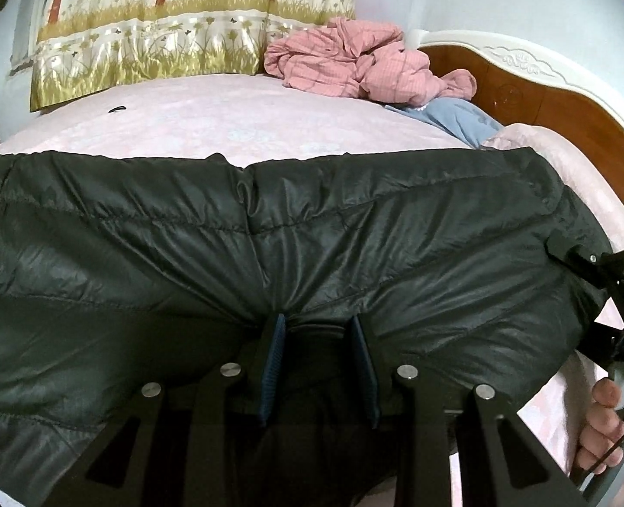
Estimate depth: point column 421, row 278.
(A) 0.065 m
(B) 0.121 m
B

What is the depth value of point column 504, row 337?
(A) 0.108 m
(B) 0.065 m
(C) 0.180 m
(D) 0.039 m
A

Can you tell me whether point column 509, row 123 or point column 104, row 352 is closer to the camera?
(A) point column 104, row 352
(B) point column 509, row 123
A

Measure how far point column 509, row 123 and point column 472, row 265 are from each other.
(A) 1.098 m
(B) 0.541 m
A

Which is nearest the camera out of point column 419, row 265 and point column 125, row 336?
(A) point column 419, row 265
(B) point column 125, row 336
B

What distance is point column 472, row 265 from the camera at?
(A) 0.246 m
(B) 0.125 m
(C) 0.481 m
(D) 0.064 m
B

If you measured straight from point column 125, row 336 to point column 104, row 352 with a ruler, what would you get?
0.013 m

